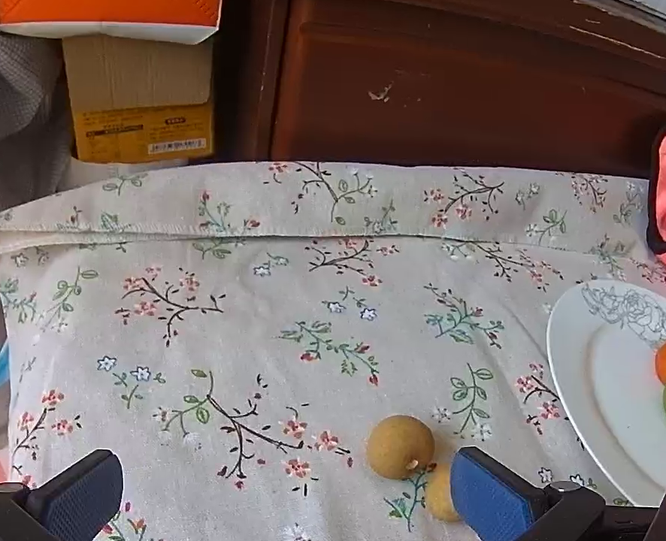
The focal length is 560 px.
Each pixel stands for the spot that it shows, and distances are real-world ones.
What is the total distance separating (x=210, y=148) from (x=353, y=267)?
24.1 cm

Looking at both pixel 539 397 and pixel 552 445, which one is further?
pixel 539 397

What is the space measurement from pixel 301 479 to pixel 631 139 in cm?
38.5

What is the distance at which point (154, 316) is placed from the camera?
281mm

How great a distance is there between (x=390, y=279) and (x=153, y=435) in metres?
0.17

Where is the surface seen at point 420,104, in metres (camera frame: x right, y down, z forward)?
(0.060, -0.112, 0.364)

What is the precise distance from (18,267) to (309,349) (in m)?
0.21

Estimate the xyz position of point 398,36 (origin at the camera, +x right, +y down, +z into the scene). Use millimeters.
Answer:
(42, -145, 326)

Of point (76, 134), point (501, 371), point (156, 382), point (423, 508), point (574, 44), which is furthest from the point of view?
point (76, 134)

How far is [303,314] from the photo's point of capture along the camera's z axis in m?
0.30

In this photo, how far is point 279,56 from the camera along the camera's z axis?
0.33 meters

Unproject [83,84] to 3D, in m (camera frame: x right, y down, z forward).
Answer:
(-0.203, -0.159, 0.417)

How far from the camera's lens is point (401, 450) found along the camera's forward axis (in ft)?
0.74

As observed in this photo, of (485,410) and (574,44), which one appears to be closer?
(485,410)

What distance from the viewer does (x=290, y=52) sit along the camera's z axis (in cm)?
32.7

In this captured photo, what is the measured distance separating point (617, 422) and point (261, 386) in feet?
0.65

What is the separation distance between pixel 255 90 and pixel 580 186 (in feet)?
0.83

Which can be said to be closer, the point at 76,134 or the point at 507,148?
the point at 507,148

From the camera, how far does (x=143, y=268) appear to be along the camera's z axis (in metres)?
0.30

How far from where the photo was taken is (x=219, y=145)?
1.698 ft

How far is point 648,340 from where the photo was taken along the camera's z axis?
343 mm

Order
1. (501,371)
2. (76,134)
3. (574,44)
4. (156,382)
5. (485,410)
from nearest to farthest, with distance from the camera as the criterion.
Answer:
1. (156,382)
2. (485,410)
3. (501,371)
4. (574,44)
5. (76,134)

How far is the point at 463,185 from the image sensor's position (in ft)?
1.22
